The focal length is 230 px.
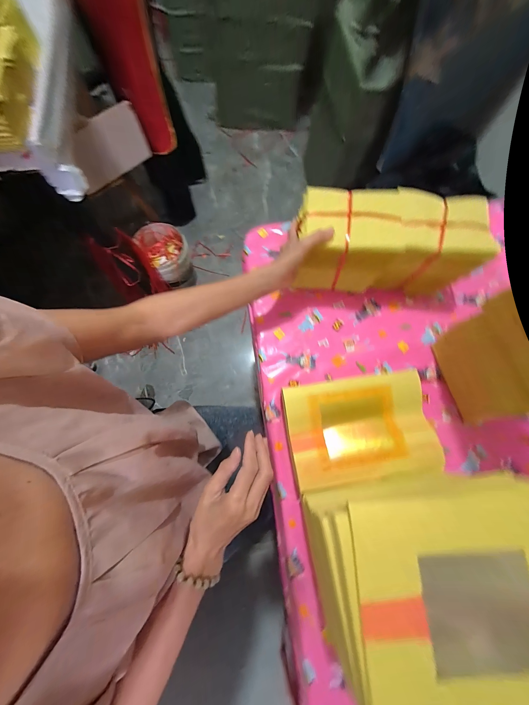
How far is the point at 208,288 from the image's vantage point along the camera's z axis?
0.38 m

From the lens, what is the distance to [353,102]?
0.85 m

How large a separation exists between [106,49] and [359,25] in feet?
3.18

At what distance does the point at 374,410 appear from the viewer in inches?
15.16

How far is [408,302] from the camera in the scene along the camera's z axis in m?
0.51

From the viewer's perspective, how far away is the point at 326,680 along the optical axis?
35.1 centimetres

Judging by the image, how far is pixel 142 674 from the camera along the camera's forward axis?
247 millimetres

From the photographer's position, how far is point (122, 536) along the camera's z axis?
197 millimetres

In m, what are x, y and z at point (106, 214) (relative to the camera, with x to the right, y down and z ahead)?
(-0.780, -0.680, 1.157)

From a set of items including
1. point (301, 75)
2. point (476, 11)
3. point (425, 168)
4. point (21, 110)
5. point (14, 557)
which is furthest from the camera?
point (301, 75)

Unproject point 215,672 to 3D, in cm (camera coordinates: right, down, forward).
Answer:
(-11.6, 76.3, 55.9)

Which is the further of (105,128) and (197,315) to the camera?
(105,128)

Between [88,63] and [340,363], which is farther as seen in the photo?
[88,63]

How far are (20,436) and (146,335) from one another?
0.20 meters

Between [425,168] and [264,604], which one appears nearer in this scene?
[264,604]

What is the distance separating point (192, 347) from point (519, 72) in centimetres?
146.6

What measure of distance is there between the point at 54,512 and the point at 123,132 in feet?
3.73

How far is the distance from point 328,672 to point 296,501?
23.2cm

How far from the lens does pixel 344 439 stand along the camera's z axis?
0.38 m

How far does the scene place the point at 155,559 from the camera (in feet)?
0.69

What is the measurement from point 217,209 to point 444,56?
1149mm

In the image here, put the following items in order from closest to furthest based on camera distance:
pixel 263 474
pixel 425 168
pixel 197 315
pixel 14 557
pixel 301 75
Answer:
1. pixel 14 557
2. pixel 263 474
3. pixel 197 315
4. pixel 425 168
5. pixel 301 75

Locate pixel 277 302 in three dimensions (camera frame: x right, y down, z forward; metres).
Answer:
(0.028, -0.108, 0.505)
